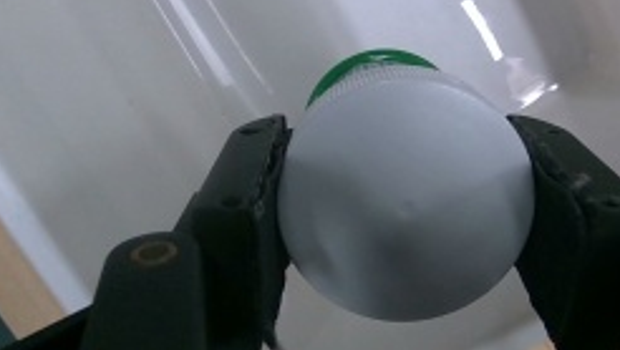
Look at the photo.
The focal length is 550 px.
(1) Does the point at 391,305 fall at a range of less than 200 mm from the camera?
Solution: yes
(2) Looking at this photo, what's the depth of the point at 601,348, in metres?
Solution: approx. 0.08 m
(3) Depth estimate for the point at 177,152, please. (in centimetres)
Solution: approx. 23 cm
